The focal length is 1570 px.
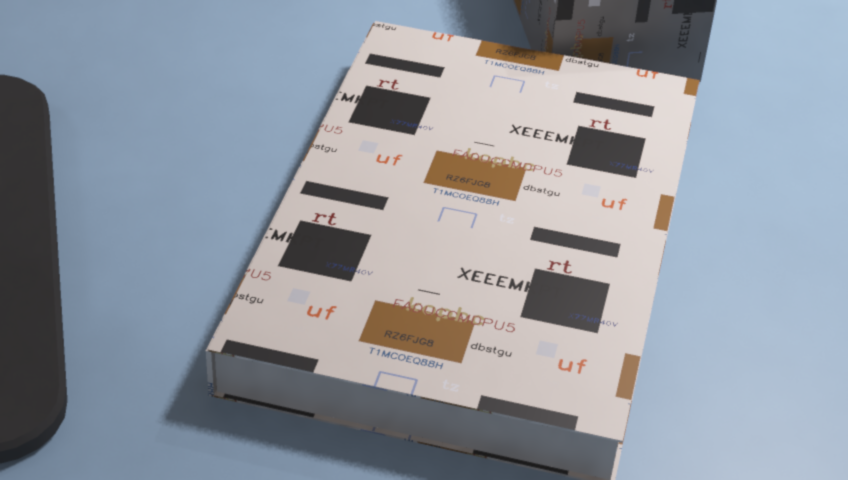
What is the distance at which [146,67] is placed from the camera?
71.1 centimetres

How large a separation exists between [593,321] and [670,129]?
12.3 cm

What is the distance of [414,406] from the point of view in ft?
1.78

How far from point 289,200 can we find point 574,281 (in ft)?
0.38

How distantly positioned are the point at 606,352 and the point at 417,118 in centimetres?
14.9

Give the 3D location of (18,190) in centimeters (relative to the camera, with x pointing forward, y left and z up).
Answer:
(62.8, 16.2, 2.0)

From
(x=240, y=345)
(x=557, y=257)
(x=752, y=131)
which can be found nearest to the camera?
(x=240, y=345)

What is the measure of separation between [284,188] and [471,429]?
15.9 centimetres

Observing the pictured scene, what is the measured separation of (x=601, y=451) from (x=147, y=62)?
30.2 centimetres

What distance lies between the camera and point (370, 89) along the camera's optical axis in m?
0.67

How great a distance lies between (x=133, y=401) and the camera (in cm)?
55.9

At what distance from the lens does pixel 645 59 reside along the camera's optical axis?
0.71m

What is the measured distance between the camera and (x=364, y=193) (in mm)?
614

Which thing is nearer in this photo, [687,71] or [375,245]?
[375,245]

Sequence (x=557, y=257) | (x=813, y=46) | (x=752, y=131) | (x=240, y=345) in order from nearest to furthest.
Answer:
(x=240, y=345) → (x=557, y=257) → (x=752, y=131) → (x=813, y=46)

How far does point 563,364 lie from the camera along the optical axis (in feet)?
1.80

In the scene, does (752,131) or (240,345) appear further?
(752,131)

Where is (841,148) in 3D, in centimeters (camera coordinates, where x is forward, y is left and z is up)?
(68.9, -18.4, 4.0)

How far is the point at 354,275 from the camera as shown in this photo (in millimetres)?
578

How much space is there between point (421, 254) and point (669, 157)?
0.393ft

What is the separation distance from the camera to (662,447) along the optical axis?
554 millimetres

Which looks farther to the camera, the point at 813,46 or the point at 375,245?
the point at 813,46

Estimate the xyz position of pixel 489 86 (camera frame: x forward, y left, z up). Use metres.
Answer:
(0.671, -0.028, 0.066)
